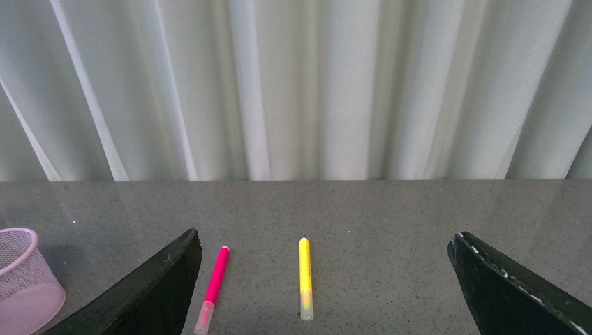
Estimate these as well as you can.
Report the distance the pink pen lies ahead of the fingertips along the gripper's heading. 5.6 inches
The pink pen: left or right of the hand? left
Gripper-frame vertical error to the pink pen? down by 9.8 inches
